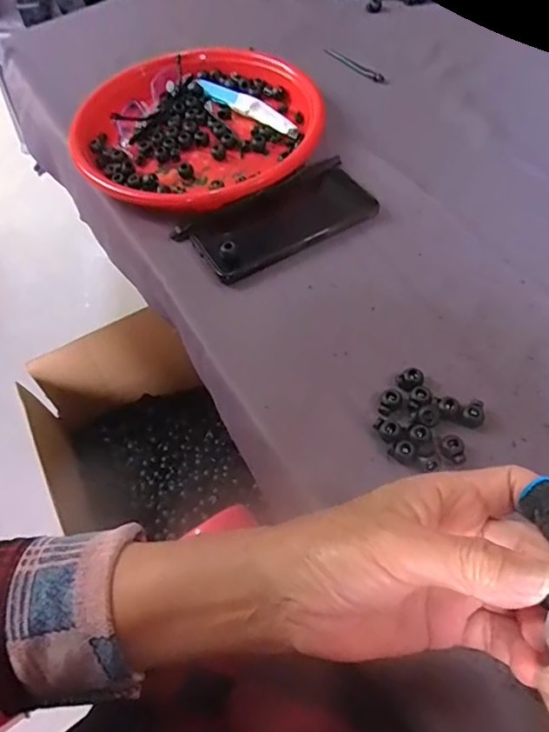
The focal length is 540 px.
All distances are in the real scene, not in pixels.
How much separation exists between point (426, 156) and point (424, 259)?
0.16 metres

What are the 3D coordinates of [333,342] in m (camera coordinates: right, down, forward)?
(0.047, -0.018, 0.433)

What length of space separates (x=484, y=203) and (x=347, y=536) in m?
0.41

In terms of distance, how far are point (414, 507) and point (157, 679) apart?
0.21 metres

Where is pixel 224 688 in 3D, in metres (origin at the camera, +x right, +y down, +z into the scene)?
(-0.030, 0.191, 0.320)

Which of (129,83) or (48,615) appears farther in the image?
(129,83)

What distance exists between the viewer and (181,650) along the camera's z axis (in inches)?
10.00

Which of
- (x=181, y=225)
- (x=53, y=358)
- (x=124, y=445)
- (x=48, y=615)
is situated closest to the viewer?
(x=48, y=615)

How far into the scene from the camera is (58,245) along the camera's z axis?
60.80 inches

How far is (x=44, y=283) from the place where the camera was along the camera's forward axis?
154.5 centimetres

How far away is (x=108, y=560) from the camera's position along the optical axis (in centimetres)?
26.9

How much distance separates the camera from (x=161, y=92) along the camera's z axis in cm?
62.2

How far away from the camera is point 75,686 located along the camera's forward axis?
0.891 feet

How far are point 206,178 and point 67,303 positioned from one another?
1263mm

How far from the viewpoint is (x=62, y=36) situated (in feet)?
2.44

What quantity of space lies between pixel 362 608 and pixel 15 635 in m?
0.17

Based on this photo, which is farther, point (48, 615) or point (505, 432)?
point (505, 432)

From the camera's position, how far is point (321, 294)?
1.508 feet

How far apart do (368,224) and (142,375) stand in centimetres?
47.4

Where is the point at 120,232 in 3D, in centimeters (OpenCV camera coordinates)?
(-15.5, -13.4, 54.5)

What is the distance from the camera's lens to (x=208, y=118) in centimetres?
58.9

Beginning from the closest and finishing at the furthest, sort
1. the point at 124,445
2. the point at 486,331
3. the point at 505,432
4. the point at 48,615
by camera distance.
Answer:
1. the point at 48,615
2. the point at 505,432
3. the point at 486,331
4. the point at 124,445

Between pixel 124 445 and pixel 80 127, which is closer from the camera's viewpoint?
pixel 80 127
